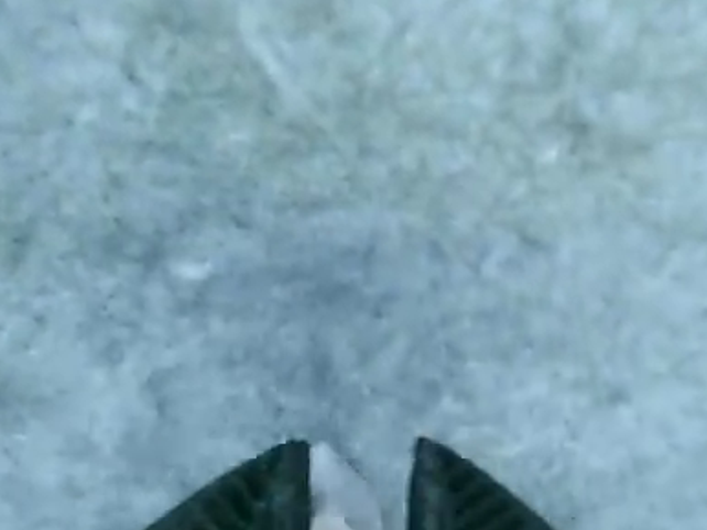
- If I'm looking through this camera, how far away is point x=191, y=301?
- Approximately 4.7 in.
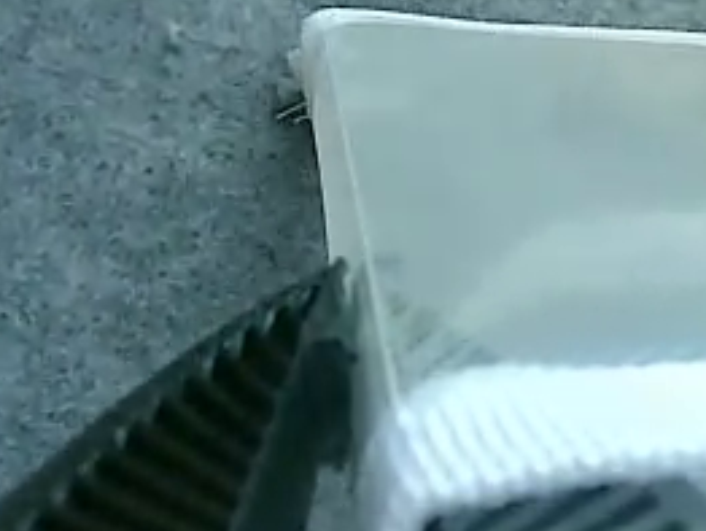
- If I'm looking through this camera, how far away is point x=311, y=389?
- Approximately 4.9 in.
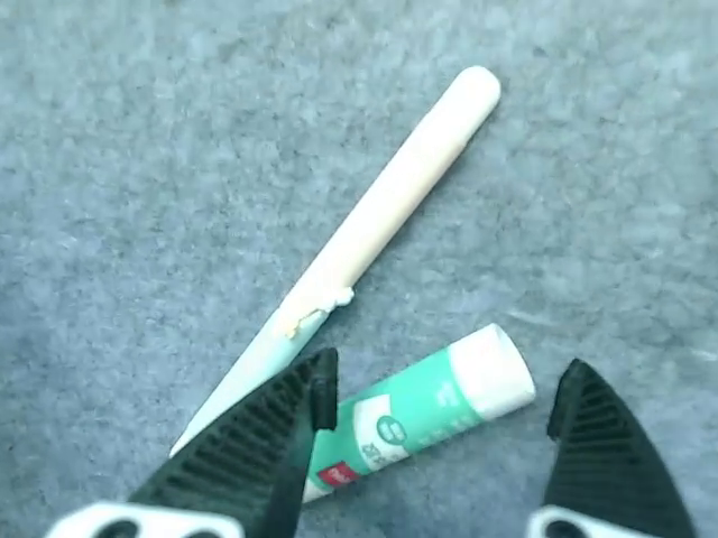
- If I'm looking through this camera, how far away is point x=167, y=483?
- Approximately 3.3 in.
